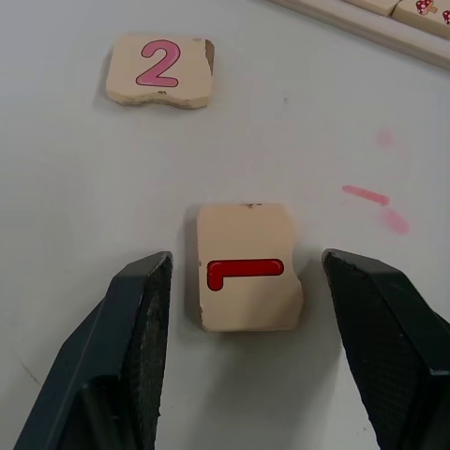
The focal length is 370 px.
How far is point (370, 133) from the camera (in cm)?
12.1
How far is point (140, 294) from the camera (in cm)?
7.0
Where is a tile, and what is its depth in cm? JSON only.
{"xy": [165, 69], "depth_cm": 12.3}
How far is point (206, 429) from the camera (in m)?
0.088
